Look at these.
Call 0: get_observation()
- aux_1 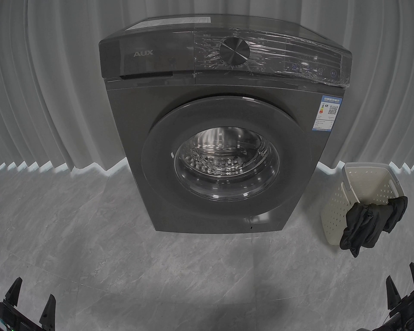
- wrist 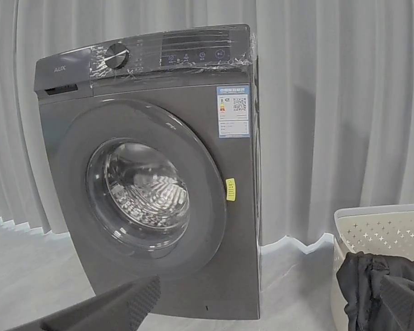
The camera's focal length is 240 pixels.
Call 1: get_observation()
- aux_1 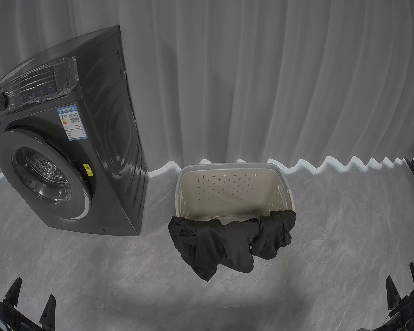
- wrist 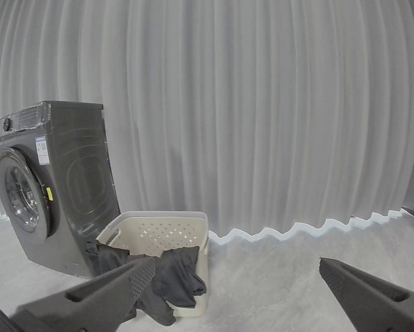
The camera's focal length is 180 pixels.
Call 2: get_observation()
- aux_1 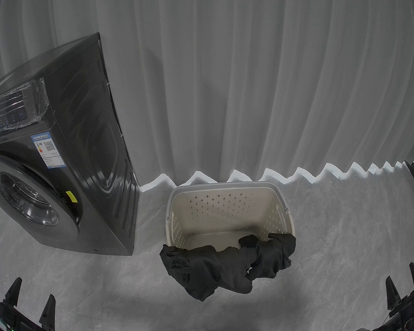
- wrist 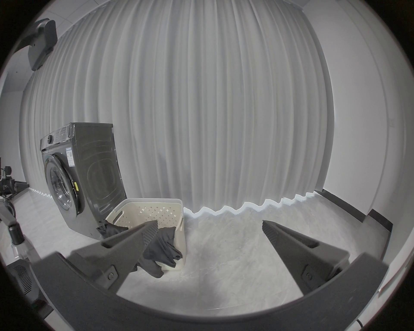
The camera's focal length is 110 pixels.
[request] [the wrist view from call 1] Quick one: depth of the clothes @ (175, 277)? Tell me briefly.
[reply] 17.3 in, roughly.
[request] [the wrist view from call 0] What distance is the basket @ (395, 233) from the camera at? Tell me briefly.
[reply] 23.7 in, roughly.
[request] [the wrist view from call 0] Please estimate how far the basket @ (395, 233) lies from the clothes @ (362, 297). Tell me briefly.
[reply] I'd say 14.5 in.
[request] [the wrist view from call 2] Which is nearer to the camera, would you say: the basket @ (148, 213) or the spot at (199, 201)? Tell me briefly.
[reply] The basket @ (148, 213) is closer.
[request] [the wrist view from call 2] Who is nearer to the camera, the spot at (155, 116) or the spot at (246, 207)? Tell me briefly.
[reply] The spot at (155, 116) sits closer.
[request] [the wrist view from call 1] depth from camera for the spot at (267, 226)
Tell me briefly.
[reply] Depth: 41.9 in.
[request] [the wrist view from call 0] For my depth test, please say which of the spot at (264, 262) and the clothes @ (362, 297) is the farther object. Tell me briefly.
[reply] That's the spot at (264, 262).
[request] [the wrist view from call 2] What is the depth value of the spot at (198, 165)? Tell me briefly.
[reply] I'd say 34.3 in.
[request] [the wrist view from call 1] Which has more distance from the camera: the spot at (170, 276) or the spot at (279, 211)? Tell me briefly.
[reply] The spot at (279, 211).
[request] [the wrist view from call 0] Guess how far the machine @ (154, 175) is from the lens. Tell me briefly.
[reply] 27.6 in, roughly.
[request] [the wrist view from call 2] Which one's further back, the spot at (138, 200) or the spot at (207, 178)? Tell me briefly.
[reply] The spot at (207, 178) is further away.
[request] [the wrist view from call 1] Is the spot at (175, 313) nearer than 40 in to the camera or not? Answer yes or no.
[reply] yes
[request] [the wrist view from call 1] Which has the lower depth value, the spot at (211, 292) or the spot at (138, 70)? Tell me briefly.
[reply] That would be the spot at (211, 292).
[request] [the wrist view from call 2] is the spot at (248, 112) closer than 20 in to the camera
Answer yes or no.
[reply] no
